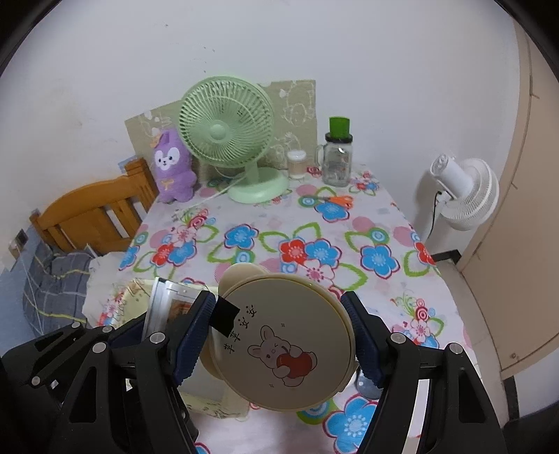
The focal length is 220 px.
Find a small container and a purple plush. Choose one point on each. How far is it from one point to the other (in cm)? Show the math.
Small container: pixel (296, 163), depth ≈ 58.1 cm
Purple plush: pixel (171, 168), depth ≈ 53.0 cm
Difference across the image ≈ 35.3 cm
Depth difference = 58.1 - 53.0 = 5.1 cm
Total distance = sqrt(difference across the image^2 + depth difference^2) = sqrt(35.3^2 + 5.1^2) = 35.7 cm
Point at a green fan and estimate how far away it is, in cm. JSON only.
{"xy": [227, 132], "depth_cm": 37.2}
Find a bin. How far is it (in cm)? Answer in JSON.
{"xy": [139, 290], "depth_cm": 27.8}
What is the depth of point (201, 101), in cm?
33.4
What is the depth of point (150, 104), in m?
0.47
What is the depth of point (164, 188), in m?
0.56
